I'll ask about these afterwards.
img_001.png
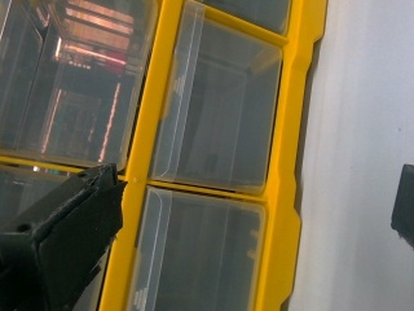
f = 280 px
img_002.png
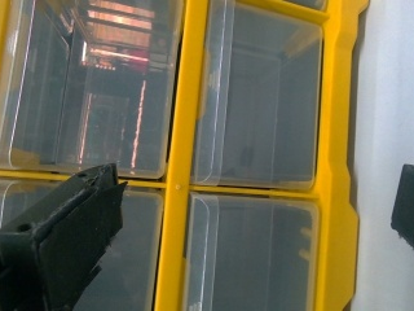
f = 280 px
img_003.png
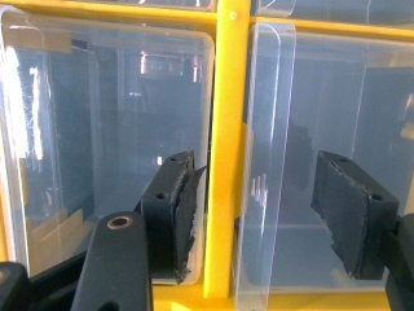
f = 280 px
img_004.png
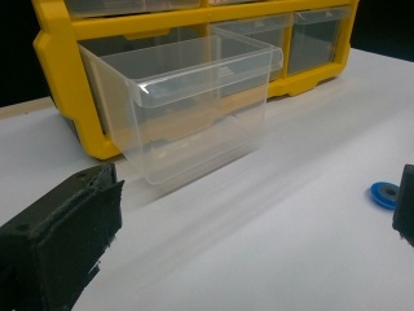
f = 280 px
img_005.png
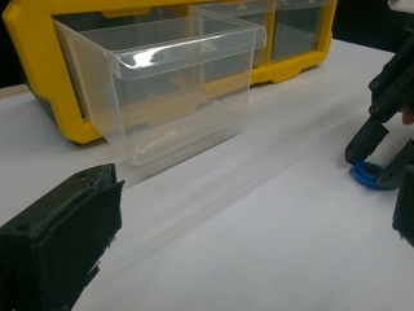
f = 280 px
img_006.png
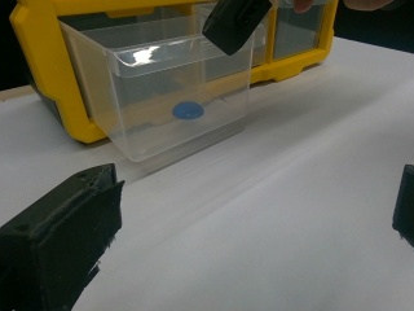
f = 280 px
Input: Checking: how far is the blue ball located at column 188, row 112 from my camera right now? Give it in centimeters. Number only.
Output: 21.3
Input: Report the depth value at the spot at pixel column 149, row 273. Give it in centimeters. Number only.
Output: 16.1
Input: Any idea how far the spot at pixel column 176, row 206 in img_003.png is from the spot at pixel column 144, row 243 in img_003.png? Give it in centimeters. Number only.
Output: 1.5
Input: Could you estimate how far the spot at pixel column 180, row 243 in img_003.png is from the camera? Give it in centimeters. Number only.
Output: 7.9
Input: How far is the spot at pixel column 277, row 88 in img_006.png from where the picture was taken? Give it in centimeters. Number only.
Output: 36.5
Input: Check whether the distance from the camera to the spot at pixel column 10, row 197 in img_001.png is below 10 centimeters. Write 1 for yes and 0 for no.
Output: 0
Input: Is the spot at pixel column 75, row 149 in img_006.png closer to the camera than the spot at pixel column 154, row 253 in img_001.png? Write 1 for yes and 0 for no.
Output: 0
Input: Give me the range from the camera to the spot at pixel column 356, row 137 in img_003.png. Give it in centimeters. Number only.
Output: 11.7
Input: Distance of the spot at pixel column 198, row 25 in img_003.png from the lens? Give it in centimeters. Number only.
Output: 10.8
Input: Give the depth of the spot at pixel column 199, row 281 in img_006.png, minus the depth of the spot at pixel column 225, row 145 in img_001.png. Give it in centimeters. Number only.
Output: -3.5
